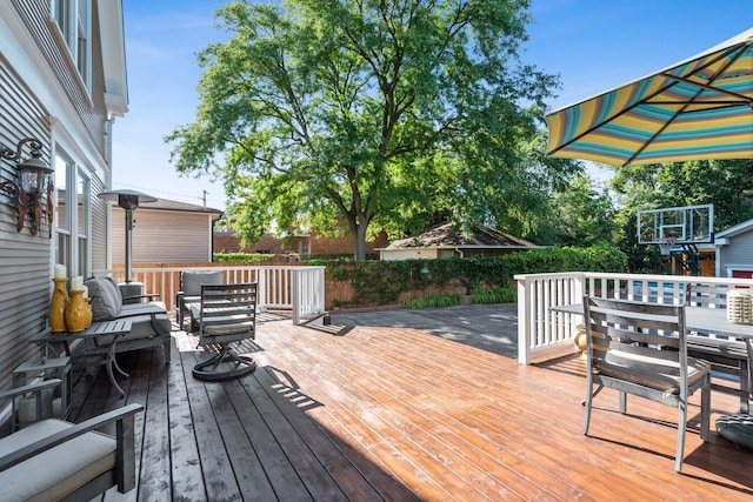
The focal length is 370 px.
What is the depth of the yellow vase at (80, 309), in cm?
336.0
